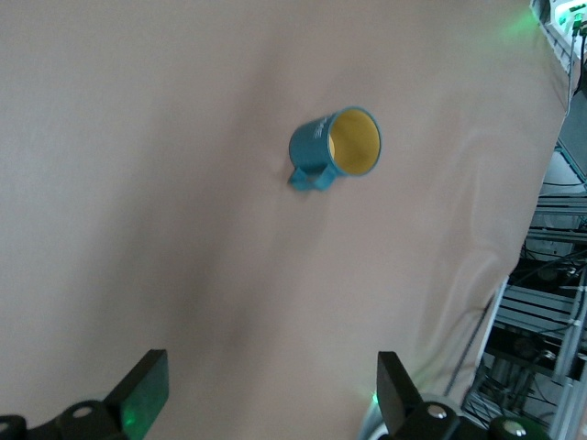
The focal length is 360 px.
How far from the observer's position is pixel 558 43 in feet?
2.685

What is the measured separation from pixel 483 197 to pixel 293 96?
1.509 feet

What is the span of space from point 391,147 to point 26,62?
1.562 ft

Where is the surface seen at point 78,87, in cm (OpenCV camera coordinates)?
(-22.0, -13.8, 35.6)

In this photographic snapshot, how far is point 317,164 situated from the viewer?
42.9 centimetres

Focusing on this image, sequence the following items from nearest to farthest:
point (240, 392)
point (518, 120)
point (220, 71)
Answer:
point (220, 71) → point (240, 392) → point (518, 120)

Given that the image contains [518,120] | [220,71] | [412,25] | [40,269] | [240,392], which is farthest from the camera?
[518,120]

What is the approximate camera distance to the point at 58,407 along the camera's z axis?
1.195 feet

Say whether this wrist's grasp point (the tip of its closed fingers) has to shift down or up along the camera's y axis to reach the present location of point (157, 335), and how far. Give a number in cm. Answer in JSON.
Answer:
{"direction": "down", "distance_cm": 6.8}

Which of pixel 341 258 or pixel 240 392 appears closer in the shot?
pixel 240 392

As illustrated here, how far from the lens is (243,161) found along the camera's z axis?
0.450 metres

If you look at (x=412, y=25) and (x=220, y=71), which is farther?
(x=412, y=25)

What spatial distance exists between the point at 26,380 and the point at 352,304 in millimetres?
411

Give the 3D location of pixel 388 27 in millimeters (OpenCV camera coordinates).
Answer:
(146, -311, 557)

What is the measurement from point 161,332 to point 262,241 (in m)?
0.163

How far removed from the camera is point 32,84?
1.108 feet

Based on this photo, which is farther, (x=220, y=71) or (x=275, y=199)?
(x=275, y=199)

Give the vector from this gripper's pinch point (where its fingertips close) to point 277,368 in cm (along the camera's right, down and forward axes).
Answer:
(-1.6, 13.9, 33.0)

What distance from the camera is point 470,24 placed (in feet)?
2.158

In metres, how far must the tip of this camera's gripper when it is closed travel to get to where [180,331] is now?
0.296

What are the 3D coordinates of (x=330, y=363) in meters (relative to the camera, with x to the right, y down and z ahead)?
(0.052, 0.213, 0.541)

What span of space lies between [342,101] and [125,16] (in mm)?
293

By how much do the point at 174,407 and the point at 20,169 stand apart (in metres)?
0.311

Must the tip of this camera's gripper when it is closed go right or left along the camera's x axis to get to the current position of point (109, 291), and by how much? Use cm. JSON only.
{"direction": "left", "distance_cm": 19.1}

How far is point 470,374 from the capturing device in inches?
28.40

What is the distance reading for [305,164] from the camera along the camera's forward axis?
1.486 feet

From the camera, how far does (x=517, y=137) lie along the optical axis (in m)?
0.759
